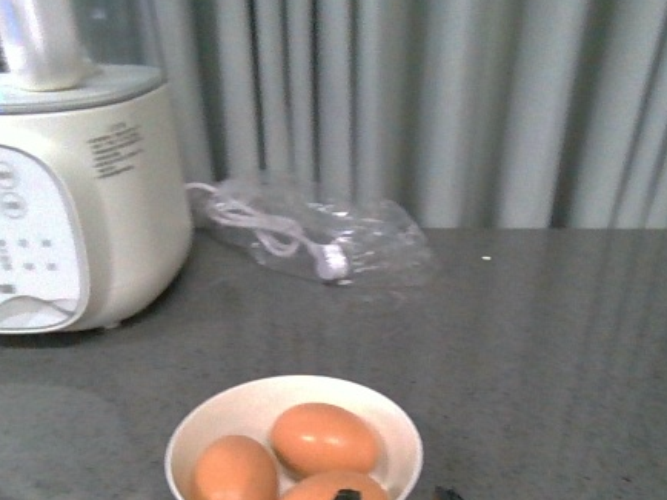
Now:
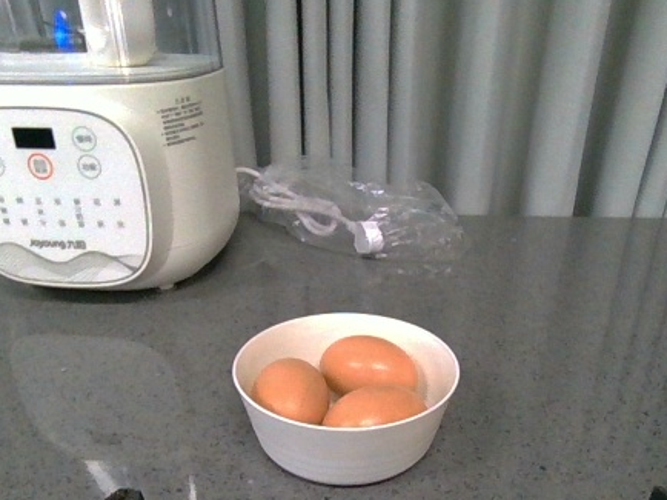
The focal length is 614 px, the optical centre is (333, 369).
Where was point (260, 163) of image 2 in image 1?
[216, 177]
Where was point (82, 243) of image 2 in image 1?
[10, 287]
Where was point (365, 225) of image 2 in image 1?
[327, 249]
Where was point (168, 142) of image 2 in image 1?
[101, 174]
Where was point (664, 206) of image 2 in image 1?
[643, 214]
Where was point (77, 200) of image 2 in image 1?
[1, 242]
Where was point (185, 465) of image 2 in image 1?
out of view
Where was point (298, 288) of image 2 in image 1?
[255, 323]
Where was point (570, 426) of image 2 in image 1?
[546, 498]
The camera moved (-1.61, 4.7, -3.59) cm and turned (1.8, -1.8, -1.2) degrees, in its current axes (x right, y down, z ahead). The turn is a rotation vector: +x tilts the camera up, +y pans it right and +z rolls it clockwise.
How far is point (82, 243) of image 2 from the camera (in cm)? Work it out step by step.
Same point in image 1: (10, 287)
Lens distortion: small
Corrected for the turn = (10, 287) rotated by (-1.8, 1.8, 1.2) degrees = (37, 301)
Parallax in y = 301 − 243 = 58 px
Pixels from centre = 301 − 369 = -68 px
Depth = (focal length × move down − pixels from centre × move ahead) / parallax = (614 × 4.7 − (-68) × (-3.59)) / 58 = (2885.8 − 244.12) / 58 = 2641.68 / 58 = 45.5 cm
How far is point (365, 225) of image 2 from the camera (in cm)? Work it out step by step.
Same point in image 1: (327, 249)
Lens distortion: small
Corrected for the turn = (327, 249) rotated by (-1.8, 1.8, 1.2) degrees = (349, 269)
Parallax in y = 269 − 225 = 44 px
Pixels from centre = 269 − 369 = -100 px
Depth = (focal length × move down − pixels from centre × move ahead) / parallax = (614 × 4.7 − (-100) × (-3.59)) / 44 = (2885.8 − 359) / 44 = 2526.8 / 44 = 57.4 cm
